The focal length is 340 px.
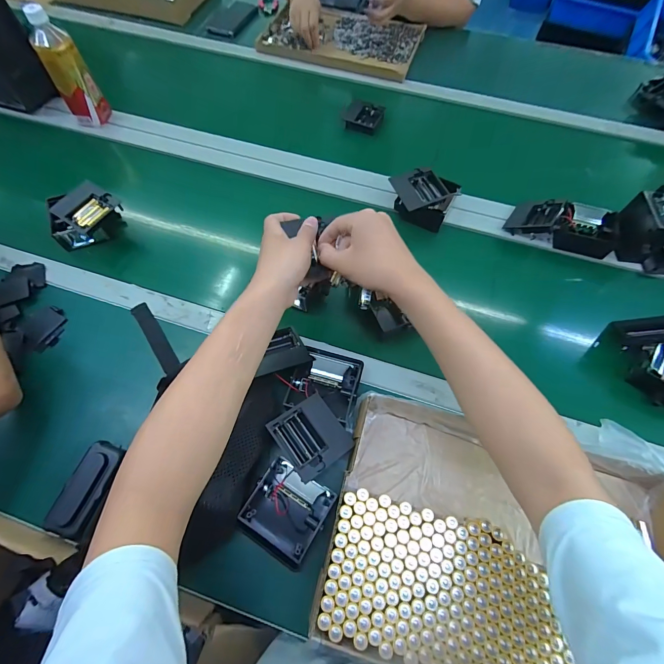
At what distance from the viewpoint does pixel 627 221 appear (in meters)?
0.584

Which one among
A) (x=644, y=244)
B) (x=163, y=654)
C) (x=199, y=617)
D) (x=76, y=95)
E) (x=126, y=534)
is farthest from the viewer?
(x=76, y=95)

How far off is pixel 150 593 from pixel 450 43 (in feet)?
4.556

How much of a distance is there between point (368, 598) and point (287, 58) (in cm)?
116.5

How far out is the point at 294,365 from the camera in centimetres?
44.7

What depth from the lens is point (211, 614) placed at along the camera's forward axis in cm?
36.9

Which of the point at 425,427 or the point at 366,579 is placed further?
the point at 425,427

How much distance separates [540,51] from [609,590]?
1285 millimetres

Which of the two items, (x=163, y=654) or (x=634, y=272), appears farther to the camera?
(x=634, y=272)

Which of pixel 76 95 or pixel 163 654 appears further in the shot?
pixel 76 95

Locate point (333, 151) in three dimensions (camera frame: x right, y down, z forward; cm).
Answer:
(0.4, -61.8, 118.4)

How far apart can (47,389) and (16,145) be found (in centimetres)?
81.7

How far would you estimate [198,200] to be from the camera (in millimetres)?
1015

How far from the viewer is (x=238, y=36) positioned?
950 millimetres

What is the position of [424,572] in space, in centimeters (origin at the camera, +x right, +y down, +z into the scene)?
(9.7, 25.2, 35.2)

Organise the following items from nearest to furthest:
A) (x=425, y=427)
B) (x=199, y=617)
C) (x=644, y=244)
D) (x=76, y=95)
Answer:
(x=199, y=617) < (x=425, y=427) < (x=644, y=244) < (x=76, y=95)

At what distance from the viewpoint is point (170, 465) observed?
0.295m

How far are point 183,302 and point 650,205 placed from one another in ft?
2.521

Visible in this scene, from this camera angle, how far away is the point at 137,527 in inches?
10.67

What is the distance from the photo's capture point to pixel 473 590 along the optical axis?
348 mm

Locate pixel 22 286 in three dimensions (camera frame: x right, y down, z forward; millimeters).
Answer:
(-491, -71, 532)

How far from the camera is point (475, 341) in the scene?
0.340m

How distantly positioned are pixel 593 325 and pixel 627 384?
0.204 metres
